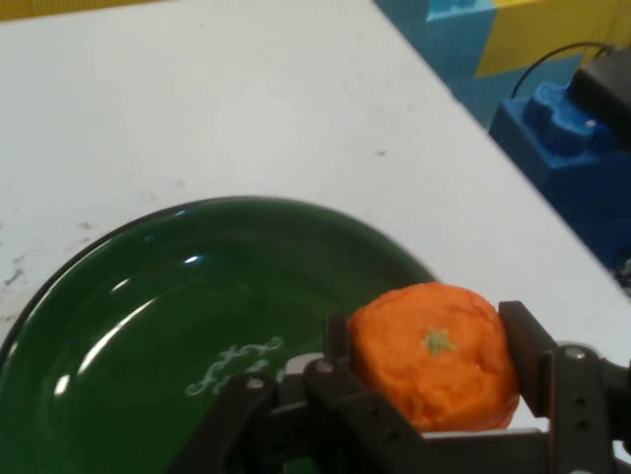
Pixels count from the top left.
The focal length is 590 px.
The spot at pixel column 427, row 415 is 14.2 centimetres above the table.
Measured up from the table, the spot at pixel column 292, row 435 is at 15.0 centimetres.
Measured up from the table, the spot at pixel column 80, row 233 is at 0.0 centimetres.
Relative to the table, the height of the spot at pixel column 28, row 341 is 3.1 centimetres.
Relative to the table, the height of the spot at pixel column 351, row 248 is 2.5 centimetres.
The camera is 28.1 centimetres above the table.
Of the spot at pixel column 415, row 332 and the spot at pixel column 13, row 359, the spot at pixel column 415, row 332 is higher.
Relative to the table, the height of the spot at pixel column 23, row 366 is 2.9 centimetres.
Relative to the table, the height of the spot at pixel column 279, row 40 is 0.0 centimetres.
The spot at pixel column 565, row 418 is 18.2 centimetres above the table.
